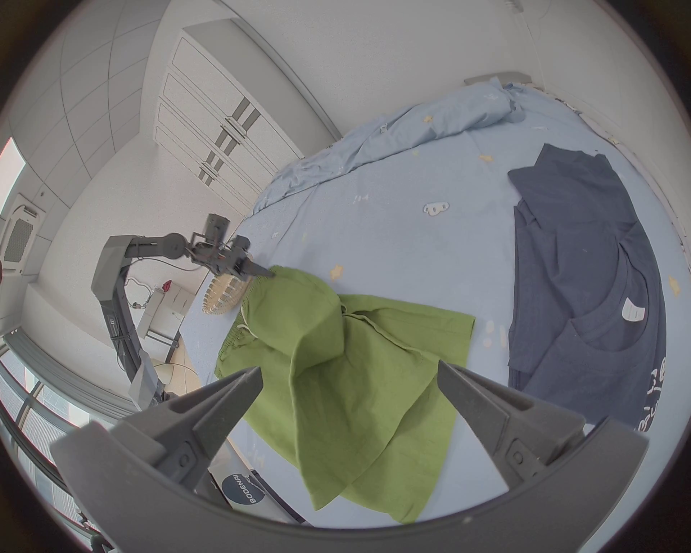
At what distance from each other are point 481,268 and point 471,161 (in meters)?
0.295

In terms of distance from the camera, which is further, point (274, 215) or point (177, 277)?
point (177, 277)

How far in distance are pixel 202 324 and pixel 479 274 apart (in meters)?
0.996

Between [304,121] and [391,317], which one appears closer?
[391,317]

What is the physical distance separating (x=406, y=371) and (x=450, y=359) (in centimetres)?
5.4

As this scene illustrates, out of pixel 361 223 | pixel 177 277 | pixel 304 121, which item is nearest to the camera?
pixel 361 223

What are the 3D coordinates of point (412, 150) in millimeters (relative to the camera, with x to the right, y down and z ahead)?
(214, -395, 497)

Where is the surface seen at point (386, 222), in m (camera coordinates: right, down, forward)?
(0.088, -0.115, 0.381)

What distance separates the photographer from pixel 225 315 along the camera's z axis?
1.953ft

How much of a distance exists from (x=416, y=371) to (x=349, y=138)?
91.5cm

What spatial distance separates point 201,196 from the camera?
2.012 meters

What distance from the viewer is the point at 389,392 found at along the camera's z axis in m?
0.179

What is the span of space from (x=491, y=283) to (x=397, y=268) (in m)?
0.145

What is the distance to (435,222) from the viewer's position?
0.308 metres

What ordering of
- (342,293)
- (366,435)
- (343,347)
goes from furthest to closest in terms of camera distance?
(342,293) → (343,347) → (366,435)

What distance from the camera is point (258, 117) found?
3.345 ft

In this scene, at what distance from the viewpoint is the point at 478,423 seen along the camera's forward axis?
0.163ft

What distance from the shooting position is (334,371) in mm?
255

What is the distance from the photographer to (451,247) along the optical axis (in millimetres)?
265

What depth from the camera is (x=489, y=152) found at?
313mm

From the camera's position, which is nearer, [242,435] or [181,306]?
[242,435]

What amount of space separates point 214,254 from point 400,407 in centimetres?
43.8

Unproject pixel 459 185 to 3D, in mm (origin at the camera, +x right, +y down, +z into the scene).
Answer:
(234, -186, 319)
